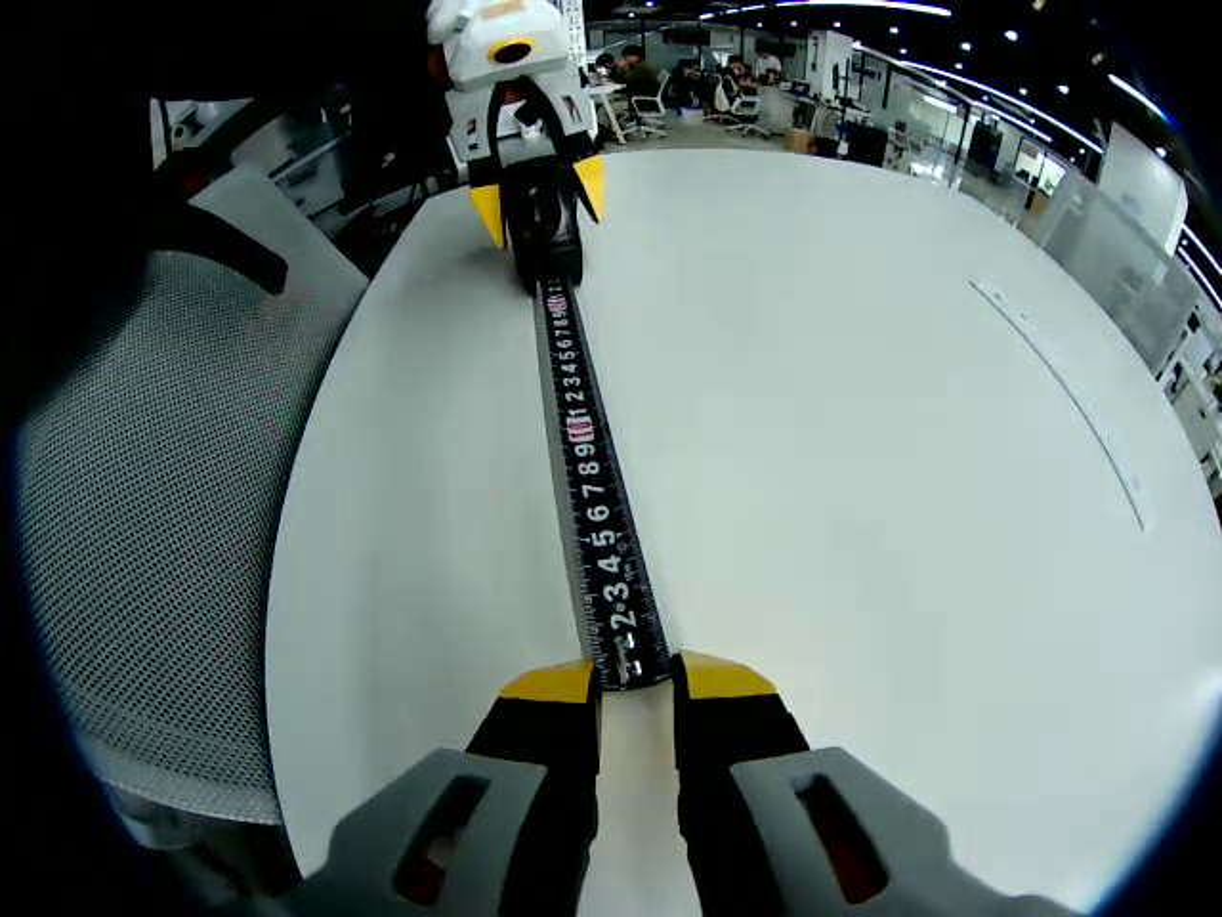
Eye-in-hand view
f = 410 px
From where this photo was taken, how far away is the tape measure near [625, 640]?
Approximately 119 mm.

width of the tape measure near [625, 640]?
Probably around 25 mm.

